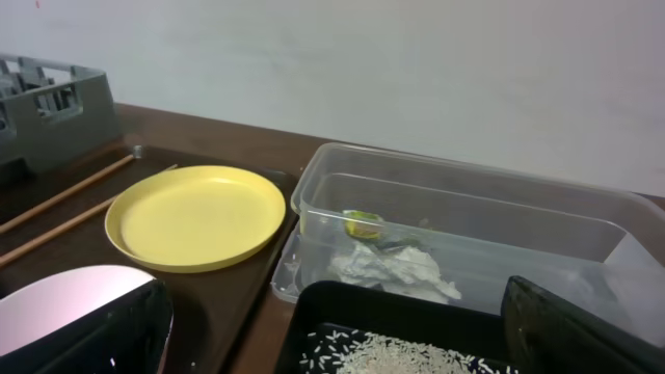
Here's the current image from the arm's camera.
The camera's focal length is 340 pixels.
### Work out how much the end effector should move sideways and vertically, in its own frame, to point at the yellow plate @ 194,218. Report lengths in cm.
left by 15.4 centimetres and down by 12.1 centimetres

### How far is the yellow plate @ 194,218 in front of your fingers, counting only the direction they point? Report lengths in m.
0.257 metres

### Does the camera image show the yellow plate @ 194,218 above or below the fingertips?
above

